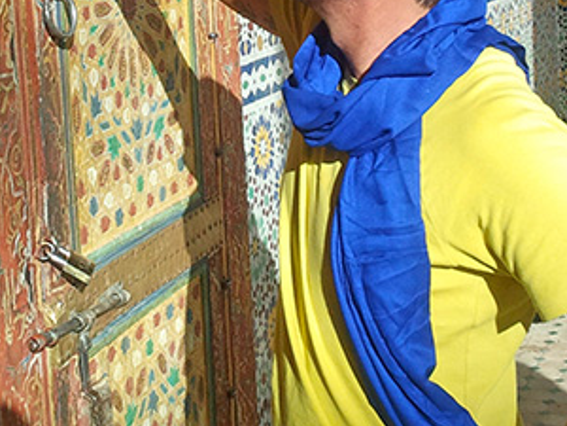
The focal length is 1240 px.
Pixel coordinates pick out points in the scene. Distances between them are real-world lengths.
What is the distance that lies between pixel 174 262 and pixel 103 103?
322mm

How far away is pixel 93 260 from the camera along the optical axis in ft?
5.13

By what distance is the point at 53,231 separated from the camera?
57.5 inches

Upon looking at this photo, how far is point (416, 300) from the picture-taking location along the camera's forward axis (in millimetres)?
1263

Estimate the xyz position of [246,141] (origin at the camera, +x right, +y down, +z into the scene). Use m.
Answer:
(-0.07, -0.13, 2.26)

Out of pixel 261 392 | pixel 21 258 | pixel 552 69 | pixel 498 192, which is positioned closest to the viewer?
pixel 498 192

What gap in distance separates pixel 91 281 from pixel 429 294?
48 cm

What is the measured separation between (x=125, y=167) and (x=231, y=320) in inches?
18.5

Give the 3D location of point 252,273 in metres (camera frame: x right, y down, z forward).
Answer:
(-0.06, 0.11, 2.31)

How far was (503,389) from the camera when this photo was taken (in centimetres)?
137

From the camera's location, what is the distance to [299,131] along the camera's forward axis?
1384mm

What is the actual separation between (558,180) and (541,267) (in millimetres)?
81

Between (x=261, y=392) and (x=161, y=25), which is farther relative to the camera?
(x=261, y=392)

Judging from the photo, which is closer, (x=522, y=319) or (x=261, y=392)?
(x=522, y=319)

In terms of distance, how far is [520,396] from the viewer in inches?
135

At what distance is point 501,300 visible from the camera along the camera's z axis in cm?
131

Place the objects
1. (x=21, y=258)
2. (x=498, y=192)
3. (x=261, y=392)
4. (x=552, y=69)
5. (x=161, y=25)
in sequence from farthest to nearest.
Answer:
(x=552, y=69), (x=261, y=392), (x=161, y=25), (x=21, y=258), (x=498, y=192)

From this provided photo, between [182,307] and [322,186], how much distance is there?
543 mm

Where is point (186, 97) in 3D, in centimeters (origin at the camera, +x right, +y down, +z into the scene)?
(-14, -17, 182)

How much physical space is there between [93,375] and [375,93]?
58 cm

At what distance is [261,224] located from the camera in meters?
2.37

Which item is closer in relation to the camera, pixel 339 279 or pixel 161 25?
pixel 339 279

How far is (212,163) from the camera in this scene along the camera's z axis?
1.92 m
